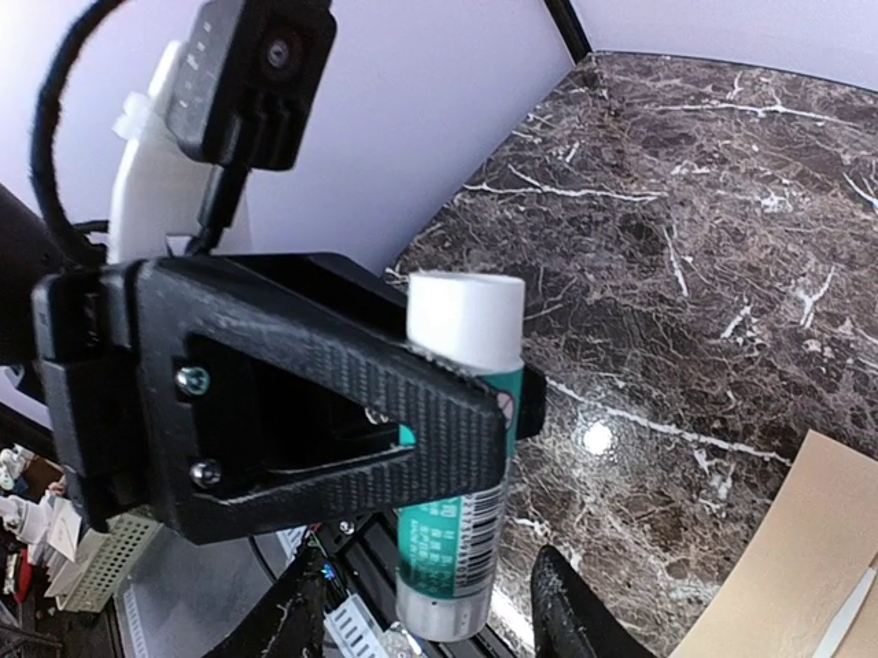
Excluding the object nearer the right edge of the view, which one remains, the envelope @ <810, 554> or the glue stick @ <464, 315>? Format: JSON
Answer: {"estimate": "the glue stick"}
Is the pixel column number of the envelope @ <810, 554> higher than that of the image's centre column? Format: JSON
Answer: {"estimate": "yes"}
